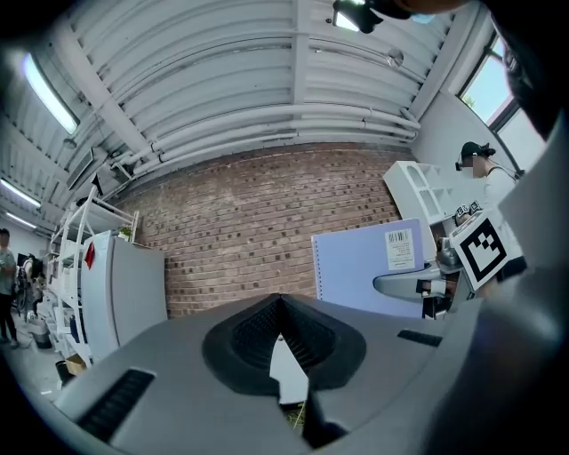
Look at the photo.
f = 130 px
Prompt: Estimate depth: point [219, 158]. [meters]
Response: 1.358

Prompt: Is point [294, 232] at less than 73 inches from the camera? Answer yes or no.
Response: Yes

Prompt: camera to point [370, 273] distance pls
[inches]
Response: 7.3

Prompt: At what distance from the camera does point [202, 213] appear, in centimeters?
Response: 113.7

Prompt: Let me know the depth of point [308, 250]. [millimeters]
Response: 1049

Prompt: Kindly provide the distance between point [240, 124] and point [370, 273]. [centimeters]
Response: 152.2

